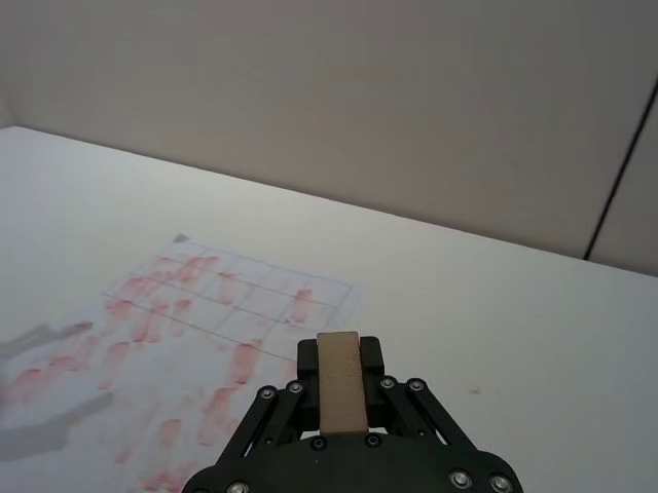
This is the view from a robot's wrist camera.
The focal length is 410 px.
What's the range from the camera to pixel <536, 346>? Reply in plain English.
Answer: The z-distance from the camera to pixel <536, 346> is 30.2 centimetres.
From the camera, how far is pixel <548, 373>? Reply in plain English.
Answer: Pixel <548, 373> has a depth from the camera of 28.2 centimetres.
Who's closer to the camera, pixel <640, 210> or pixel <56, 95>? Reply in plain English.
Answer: Between pixel <640, 210> and pixel <56, 95>, the one closer to the camera is pixel <640, 210>.
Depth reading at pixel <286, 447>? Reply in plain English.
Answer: From the lens, pixel <286, 447> is about 10.8 centimetres away.
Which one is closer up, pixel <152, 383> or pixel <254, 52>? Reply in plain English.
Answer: Of pixel <152, 383> and pixel <254, 52>, the shallower in depth is pixel <152, 383>.
